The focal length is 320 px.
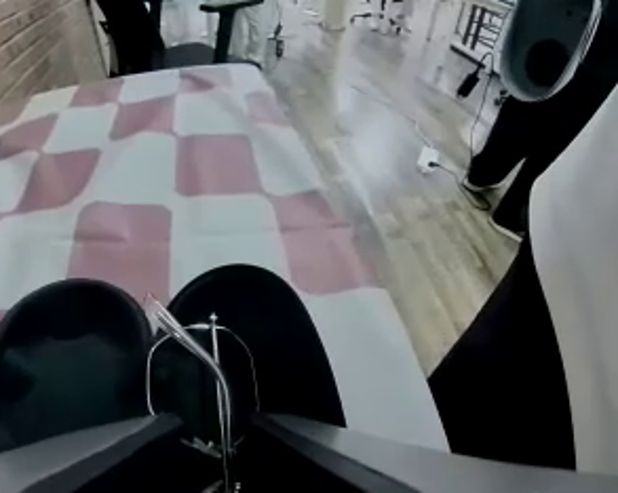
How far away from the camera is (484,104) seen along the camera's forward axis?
232.4cm

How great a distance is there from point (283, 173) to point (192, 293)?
5.33 inches

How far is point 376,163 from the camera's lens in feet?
5.176

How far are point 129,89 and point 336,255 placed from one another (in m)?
0.316

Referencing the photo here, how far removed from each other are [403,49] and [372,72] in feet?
3.308

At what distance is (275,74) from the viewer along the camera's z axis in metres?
2.232

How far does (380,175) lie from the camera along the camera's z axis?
4.970ft

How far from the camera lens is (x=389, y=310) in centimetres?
18.4

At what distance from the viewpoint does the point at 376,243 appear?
122.9 centimetres

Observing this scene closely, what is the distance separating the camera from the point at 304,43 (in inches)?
112.44

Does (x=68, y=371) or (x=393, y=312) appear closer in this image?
(x=68, y=371)

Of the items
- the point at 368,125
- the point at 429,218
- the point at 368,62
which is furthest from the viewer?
the point at 368,62

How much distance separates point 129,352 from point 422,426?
0.470 feet

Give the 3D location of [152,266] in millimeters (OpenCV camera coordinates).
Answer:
(-88, 11, 167)

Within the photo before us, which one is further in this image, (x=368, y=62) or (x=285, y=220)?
(x=368, y=62)

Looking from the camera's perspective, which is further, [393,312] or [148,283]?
[393,312]

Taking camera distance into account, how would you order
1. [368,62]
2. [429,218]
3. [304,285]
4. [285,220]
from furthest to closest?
1. [368,62]
2. [429,218]
3. [285,220]
4. [304,285]

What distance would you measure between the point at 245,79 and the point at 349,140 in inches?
55.87

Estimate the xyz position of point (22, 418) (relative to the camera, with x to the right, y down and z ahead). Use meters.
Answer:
(-0.109, 0.071, 0.082)

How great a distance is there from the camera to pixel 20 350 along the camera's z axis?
93 mm

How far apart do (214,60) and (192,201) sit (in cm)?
107.3

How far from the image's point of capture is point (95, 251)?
164mm

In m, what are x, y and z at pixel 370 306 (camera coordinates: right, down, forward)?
(0.035, 0.033, 0.182)
